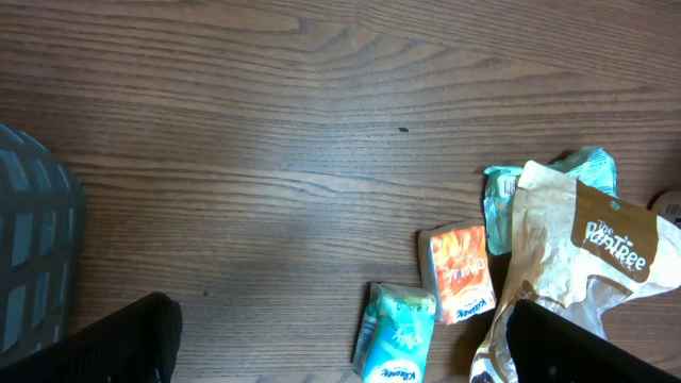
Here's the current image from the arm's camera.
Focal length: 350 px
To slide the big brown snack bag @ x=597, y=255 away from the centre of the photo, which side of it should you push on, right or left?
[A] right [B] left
B
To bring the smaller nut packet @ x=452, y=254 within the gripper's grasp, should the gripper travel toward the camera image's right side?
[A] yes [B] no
A
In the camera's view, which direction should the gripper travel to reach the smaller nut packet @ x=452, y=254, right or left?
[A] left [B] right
B
